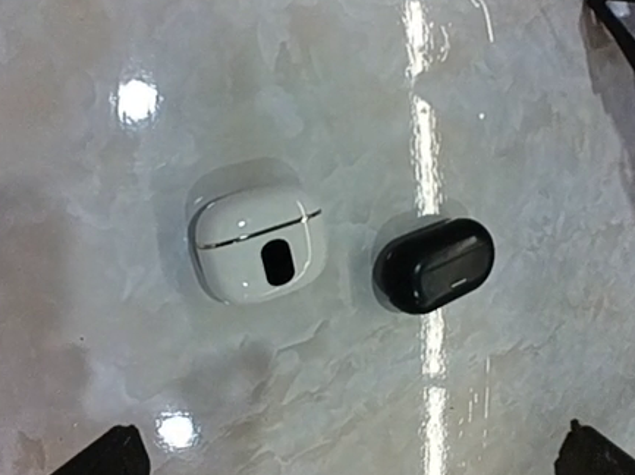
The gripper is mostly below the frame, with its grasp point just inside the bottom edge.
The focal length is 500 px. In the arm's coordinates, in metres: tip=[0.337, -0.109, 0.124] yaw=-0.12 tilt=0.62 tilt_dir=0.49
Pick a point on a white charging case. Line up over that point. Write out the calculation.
White charging case: pixel (260, 241)
Going straight down, the gripper lands at: (198, 307)
Offset right in the image: about 0.019 m
Offset up in the image: about 0.031 m
Image right, in the arm's axes = (cos(yaw), sin(yaw)) = (cos(-0.12), sin(-0.12)) = (0.993, -0.120)
Image up, in the arm's axes = (-sin(yaw), cos(yaw)) = (0.120, 0.993)
Move = offset right * image right + offset up * image up = 0.019 * (0.993, -0.120) + 0.031 * (0.120, 0.993) = (0.023, 0.029) m
New position = tip + move = (0.337, -0.109) + (0.023, 0.029) = (0.360, -0.080) m
Length of the move = sqrt(0.023^2 + 0.029^2) = 0.037 m
Lined up already (within 0.02 m)? 0.037 >= 0.02, so no
